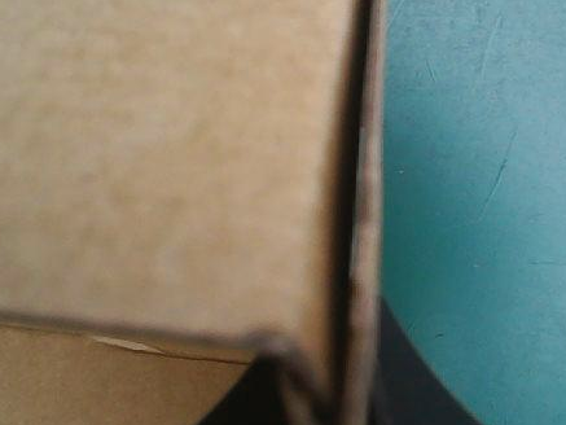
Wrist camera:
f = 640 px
From the lens, the surface at <560, 51> is about 26.8 centimeters away.
From the lens, the surface at <492, 237> is about 28.1 centimeters away.
From the lens, the surface at <531, 167> is about 27.4 centimeters away.
From the lens, the surface at <556, 100> is about 27.0 centimeters away.
